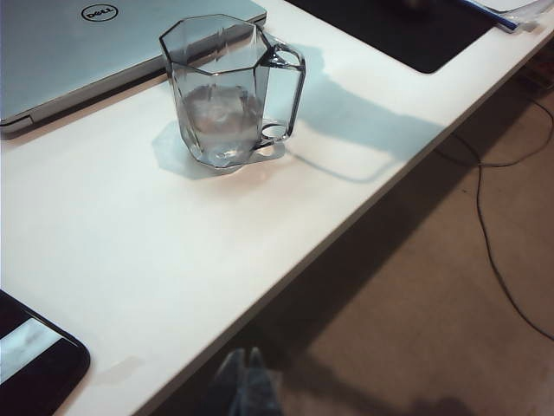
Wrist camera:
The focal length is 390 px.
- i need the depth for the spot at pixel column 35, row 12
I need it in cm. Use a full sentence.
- The distance between the lens and the spot at pixel column 35, row 12 is 44.4 cm.
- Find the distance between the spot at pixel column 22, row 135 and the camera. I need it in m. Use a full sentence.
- From where the picture was taken, the spot at pixel column 22, row 135 is about 0.357 m away.
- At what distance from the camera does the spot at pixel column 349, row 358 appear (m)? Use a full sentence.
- Measured from the camera, the spot at pixel column 349, row 358 is 1.037 m away.
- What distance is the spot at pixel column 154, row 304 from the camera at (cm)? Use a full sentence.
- The camera sees the spot at pixel column 154, row 304 at a depth of 27.2 cm.
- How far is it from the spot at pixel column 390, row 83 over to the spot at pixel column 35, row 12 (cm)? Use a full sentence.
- The distance separating the spot at pixel column 390, row 83 and the spot at pixel column 35, row 12 is roughly 41.2 cm.
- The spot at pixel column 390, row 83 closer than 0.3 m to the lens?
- No
